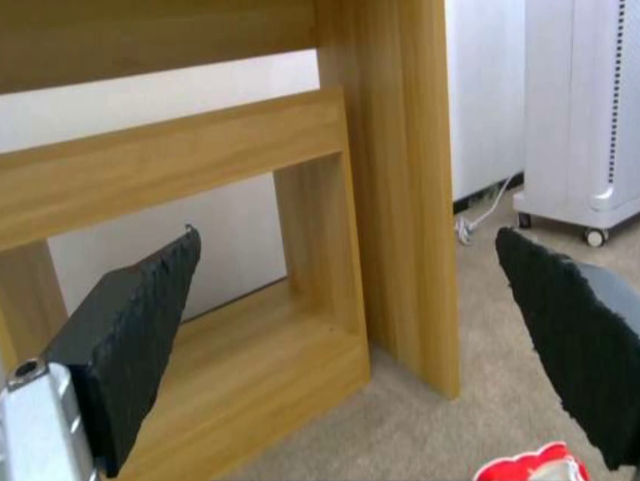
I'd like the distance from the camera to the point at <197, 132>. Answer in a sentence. The point at <197, 132> lies at roughly 56.6 cm from the camera.
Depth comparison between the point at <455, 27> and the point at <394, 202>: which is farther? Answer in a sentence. Depth comparison of the point at <455, 27> and the point at <394, 202>: the farther is the point at <455, 27>.
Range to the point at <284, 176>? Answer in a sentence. The range from the camera to the point at <284, 176> is 93.0 cm.
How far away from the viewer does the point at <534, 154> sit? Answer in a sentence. The image puts the point at <534, 154> at a depth of 121.8 cm.
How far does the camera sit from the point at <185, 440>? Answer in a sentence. The point at <185, 440> is at a depth of 62.3 cm.
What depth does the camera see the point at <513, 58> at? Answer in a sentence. Measured from the camera, the point at <513, 58> is 167.1 cm away.
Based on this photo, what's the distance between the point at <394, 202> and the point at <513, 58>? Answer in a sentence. The segment joining the point at <394, 202> and the point at <513, 58> has a length of 133.7 cm.
